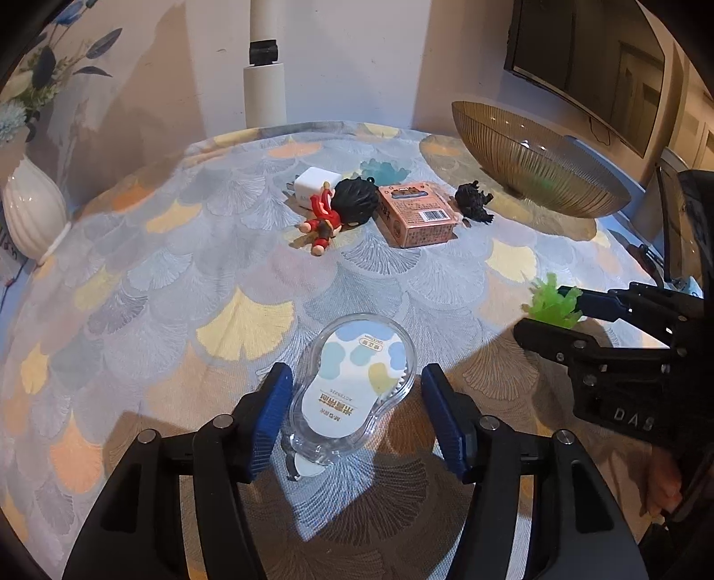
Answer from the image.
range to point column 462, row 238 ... 19.4 centimeters
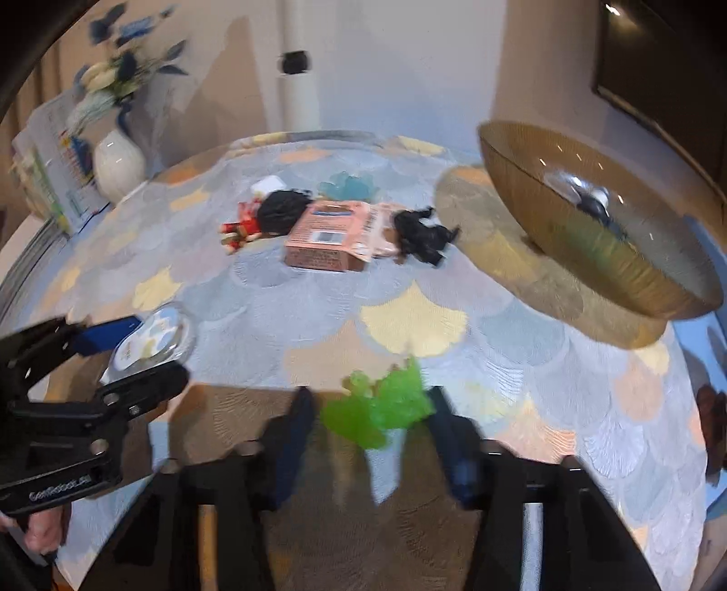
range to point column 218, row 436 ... 11.1 centimeters
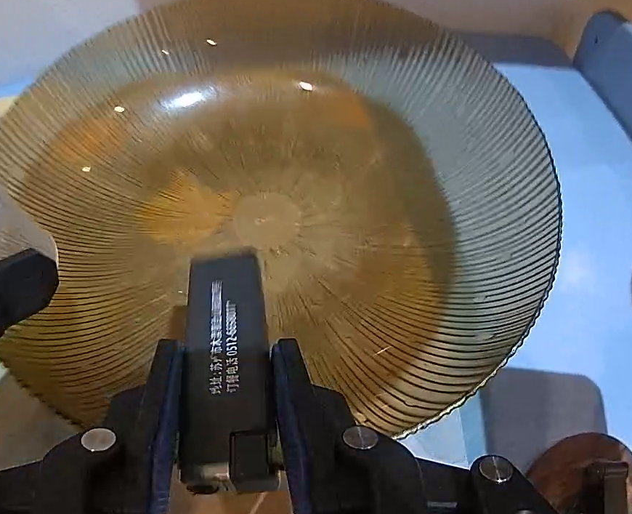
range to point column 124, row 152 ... 23.9 centimeters
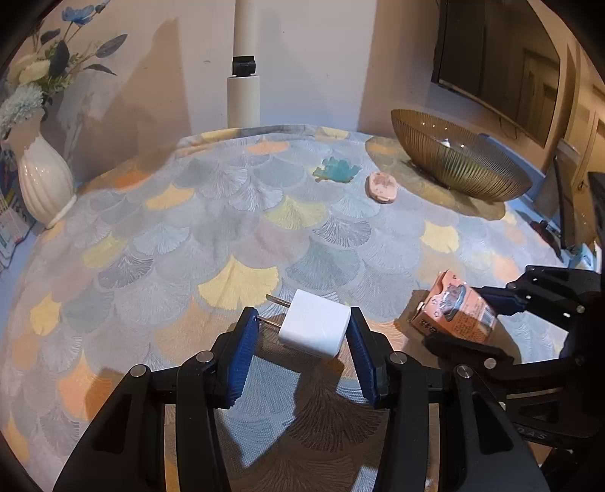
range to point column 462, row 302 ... 11.9 centimeters
